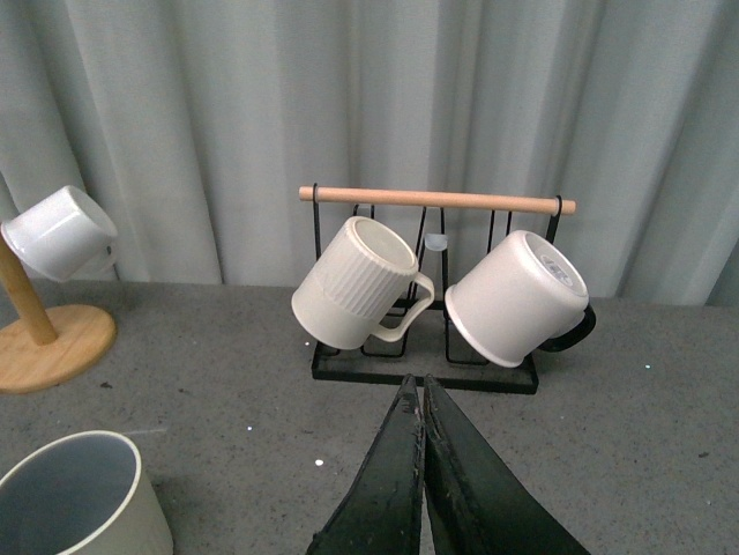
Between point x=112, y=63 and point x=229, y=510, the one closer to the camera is point x=229, y=510.
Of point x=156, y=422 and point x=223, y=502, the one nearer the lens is point x=223, y=502.
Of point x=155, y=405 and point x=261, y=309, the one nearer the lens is point x=155, y=405.
